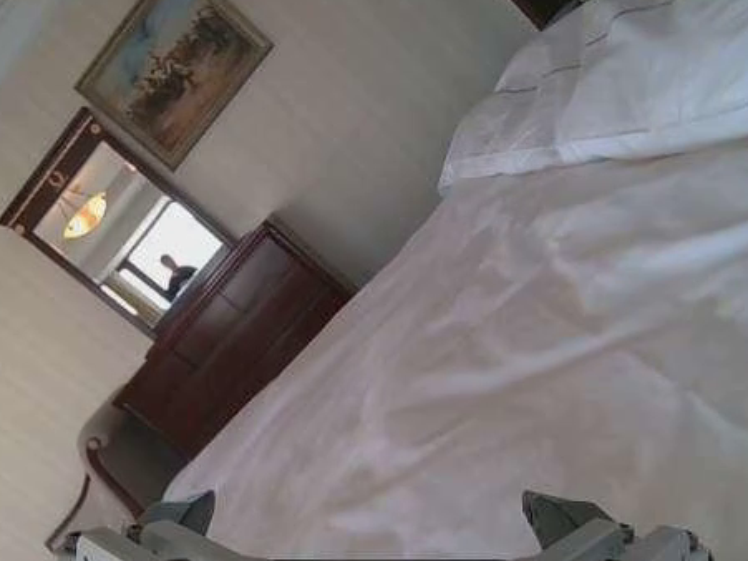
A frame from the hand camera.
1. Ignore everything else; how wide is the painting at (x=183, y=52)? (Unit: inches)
23.9 inches
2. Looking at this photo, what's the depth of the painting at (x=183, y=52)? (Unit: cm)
316.2 centimeters
